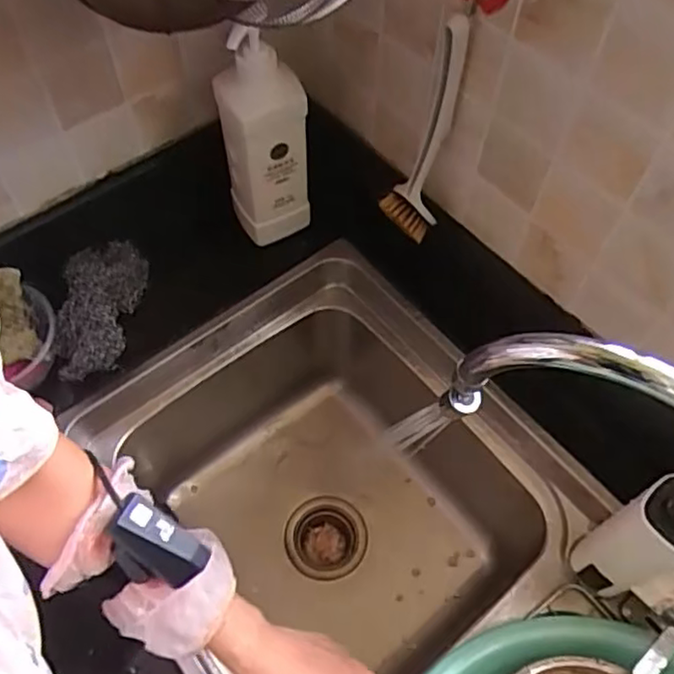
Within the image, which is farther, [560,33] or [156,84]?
[156,84]

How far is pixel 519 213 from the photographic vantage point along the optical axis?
2.136ft

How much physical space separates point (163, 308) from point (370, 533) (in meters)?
0.410

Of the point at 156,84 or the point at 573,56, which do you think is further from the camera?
the point at 156,84

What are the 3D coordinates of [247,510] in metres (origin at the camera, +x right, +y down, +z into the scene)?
(-0.123, 0.238, 0.911)

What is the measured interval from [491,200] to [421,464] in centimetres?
40.1

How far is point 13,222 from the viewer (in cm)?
72.0

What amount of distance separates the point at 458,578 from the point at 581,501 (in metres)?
0.241

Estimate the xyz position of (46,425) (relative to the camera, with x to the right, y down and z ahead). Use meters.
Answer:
(-0.187, 0.057, 0.428)

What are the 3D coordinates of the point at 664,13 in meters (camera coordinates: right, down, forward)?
(0.211, -0.209, 0.429)

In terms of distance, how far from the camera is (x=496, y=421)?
0.751 m

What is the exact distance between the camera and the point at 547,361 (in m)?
0.411

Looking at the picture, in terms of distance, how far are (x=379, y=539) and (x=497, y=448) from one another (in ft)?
0.766

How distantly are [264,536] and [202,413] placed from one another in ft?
0.643

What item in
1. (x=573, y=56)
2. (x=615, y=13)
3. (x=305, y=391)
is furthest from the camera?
(x=305, y=391)

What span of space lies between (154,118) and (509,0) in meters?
0.397

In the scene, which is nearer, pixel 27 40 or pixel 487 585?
pixel 27 40

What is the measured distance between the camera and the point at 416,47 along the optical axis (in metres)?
0.649

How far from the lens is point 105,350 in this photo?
2.369 feet

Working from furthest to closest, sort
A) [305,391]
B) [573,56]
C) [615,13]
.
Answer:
[305,391] → [573,56] → [615,13]

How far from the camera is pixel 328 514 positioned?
0.940 m

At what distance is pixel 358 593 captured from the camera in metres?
0.858

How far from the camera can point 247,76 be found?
0.647 m
